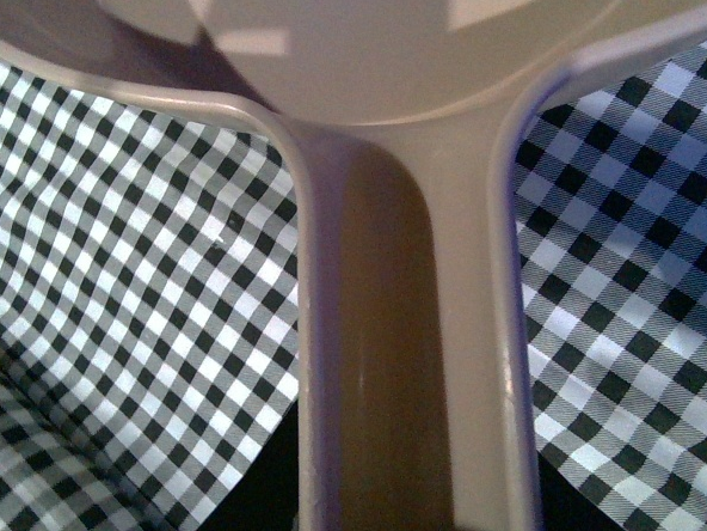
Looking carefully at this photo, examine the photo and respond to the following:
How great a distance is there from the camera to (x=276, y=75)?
0.148 meters

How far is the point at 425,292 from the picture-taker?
8.6 cm

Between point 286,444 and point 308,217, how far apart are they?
3.4 centimetres

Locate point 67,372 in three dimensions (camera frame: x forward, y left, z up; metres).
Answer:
(0.281, 0.173, -0.065)

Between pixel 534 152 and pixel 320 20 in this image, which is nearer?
pixel 320 20

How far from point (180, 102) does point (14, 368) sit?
0.965 ft

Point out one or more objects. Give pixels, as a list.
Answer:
- dustpan handle (407,334)

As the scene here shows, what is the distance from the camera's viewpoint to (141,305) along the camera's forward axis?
0.268 m

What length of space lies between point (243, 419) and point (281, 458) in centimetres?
18.9

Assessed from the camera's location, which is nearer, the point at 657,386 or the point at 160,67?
the point at 160,67

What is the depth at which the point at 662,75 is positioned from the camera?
0.200 meters

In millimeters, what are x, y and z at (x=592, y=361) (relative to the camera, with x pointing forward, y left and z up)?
(203, -102, -41)

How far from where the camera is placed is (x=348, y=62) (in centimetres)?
14.6

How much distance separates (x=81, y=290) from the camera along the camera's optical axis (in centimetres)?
28.1

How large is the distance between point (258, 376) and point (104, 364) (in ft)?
0.334

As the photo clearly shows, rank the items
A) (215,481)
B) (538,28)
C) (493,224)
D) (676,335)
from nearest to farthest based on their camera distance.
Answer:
(493,224), (538,28), (676,335), (215,481)

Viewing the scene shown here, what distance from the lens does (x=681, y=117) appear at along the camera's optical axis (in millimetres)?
197

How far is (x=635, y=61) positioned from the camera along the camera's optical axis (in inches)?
2.86
